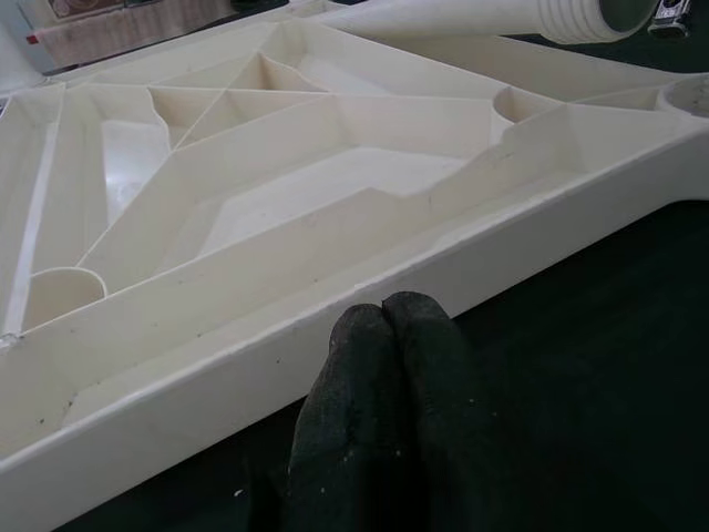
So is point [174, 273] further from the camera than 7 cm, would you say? yes
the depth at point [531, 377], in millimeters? 124 mm
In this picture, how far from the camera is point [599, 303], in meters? 0.14 m
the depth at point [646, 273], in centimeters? 14 cm
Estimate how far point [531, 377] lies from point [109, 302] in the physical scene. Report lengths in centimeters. 12 cm
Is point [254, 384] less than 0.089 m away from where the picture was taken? no
